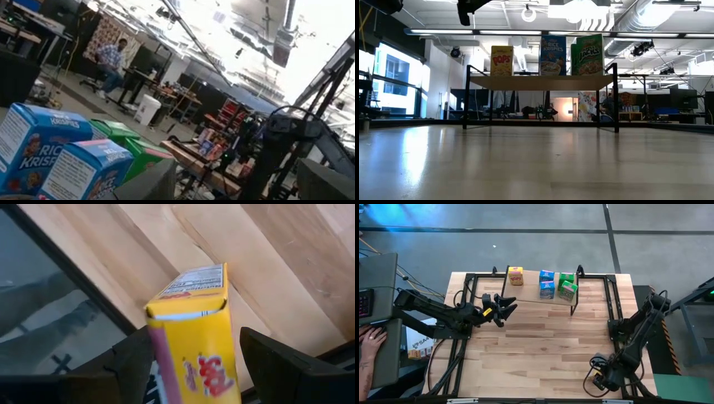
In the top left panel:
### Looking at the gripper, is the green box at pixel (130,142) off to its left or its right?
left

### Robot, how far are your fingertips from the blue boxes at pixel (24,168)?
24.1 cm

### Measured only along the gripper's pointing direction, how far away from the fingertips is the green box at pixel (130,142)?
22.5 cm

